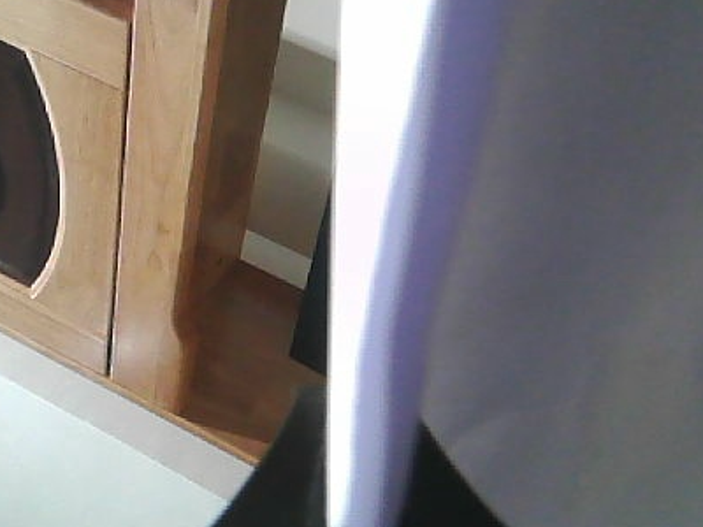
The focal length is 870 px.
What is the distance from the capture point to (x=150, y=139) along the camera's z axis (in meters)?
0.680

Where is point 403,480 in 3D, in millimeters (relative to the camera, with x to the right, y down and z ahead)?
(5, 22, 90)

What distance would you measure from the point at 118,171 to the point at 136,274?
0.393 ft

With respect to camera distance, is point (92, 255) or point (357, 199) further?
point (92, 255)

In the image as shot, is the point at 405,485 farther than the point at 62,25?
No

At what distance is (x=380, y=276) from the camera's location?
0.238ft

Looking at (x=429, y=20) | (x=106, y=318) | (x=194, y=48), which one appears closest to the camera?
(x=429, y=20)

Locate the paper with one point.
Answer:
(628, 188)

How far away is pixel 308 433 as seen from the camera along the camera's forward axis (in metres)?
0.100

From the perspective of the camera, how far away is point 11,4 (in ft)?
2.155

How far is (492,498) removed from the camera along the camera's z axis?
559 mm

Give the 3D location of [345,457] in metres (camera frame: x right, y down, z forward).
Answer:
(-0.001, 0.024, 0.108)

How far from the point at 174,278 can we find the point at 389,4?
2.417ft

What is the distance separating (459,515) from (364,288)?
2.6cm

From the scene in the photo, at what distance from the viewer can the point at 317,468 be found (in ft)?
0.302

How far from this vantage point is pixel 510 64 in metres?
0.431

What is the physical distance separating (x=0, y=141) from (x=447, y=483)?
757 millimetres

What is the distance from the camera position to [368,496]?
0.097 meters
